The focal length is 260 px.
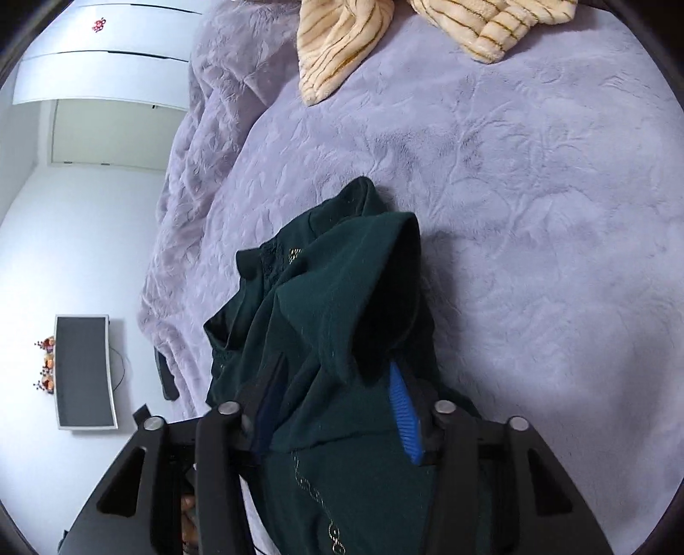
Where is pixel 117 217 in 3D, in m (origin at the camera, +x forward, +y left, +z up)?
(1.616, 1.840, 0.630)

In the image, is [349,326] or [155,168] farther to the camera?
[155,168]

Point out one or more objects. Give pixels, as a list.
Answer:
- dark screen (83, 371)

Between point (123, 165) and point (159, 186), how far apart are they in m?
0.529

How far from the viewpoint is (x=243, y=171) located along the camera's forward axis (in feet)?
1.248

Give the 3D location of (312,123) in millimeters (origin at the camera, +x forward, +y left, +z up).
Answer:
(257, 25, 192)

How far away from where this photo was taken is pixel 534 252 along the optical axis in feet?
0.351

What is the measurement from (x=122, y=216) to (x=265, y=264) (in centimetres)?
230.3

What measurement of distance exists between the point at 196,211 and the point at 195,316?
22.5cm

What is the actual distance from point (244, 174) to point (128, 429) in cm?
160.4

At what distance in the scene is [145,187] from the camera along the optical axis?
191.9 cm

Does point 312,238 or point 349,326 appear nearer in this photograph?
point 349,326

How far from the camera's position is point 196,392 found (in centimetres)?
48.4

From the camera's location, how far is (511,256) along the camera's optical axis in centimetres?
11.6

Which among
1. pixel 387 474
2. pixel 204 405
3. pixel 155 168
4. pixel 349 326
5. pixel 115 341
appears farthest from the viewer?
pixel 155 168

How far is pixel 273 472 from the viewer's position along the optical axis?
26.2 centimetres

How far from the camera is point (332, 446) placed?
0.191 m

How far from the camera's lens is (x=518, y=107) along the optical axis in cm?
10.2
